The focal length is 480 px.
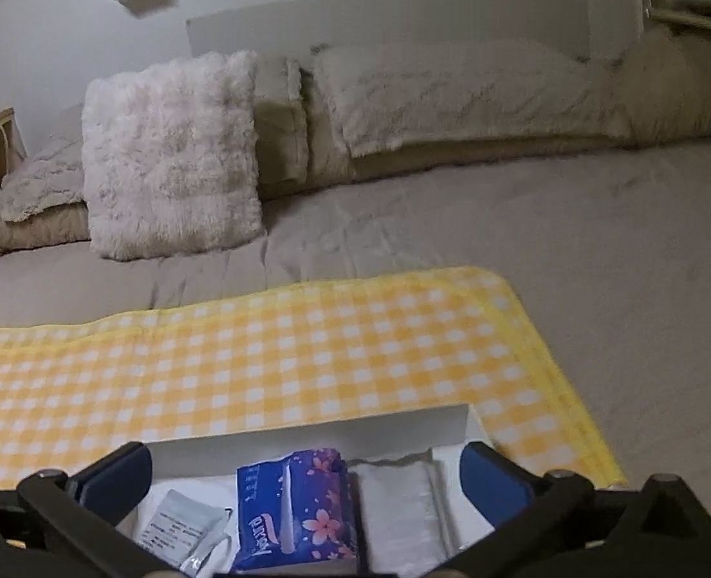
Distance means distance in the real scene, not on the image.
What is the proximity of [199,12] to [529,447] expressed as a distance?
4.005ft

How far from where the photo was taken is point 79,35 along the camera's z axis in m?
1.007

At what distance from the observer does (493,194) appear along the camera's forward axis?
86.5 cm

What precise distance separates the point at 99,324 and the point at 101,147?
36.4cm

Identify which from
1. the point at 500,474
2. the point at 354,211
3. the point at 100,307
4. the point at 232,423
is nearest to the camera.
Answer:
the point at 500,474

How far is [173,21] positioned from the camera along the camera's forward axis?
3.460ft

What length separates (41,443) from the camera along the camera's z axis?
1.474 ft

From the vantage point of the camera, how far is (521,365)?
0.491 metres

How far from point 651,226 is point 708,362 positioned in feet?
1.119

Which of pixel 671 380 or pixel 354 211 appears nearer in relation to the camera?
pixel 671 380

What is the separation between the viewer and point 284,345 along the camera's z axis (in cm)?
56.0

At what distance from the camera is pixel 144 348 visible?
58.8 cm

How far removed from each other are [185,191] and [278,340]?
363 millimetres

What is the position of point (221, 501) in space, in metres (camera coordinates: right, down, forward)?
(-0.115, 0.184, 0.376)

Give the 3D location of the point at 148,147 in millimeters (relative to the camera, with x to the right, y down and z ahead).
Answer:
(-356, -256, 763)

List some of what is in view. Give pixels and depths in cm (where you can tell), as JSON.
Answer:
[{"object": "yellow checked cloth", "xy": [234, 344], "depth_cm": 57.4}, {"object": "clear plastic pack", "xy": [398, 501]}, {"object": "blue flowered tissue pack", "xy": [295, 508], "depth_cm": 29.7}, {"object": "small grey sachet", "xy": [177, 521], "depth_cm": 34.9}, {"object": "white shallow box", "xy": [318, 428], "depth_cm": 39.0}, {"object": "fluffy white cushion", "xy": [174, 154], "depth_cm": 76.5}]

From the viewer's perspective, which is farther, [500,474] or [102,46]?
[102,46]

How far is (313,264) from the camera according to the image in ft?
2.351
